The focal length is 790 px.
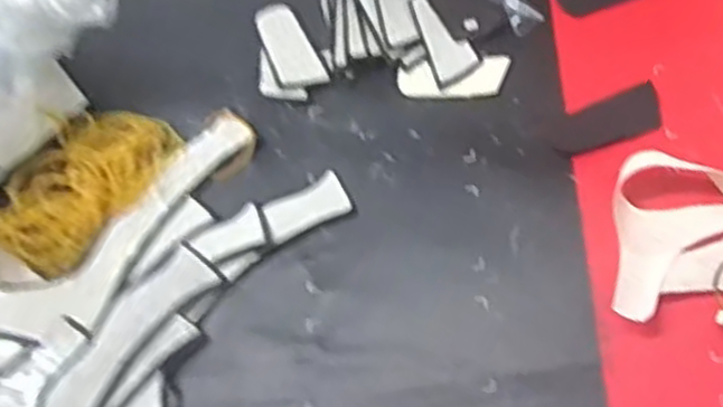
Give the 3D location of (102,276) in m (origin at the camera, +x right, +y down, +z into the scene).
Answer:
(-0.139, 0.043, 0.493)

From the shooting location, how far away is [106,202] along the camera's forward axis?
0.514m

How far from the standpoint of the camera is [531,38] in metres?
0.512

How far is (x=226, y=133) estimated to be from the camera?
526 millimetres

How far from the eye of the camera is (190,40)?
0.595m

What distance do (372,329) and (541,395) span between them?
0.102 m

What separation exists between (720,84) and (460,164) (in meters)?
0.168

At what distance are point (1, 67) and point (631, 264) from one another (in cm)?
36.0

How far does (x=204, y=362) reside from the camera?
46.1 cm

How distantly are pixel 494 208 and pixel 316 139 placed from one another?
0.123 metres

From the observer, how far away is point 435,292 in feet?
1.460

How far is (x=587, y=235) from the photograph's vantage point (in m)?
0.435

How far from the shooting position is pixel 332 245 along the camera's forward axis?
48.0 centimetres

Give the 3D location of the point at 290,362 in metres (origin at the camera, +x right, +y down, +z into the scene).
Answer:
(-0.036, 0.088, 0.450)

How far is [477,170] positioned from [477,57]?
3.23 inches

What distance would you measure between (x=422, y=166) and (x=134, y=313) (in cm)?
17.7

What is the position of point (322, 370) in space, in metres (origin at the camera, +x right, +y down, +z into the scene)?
(-0.018, 0.092, 0.445)

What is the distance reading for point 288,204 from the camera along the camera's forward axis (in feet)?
1.623
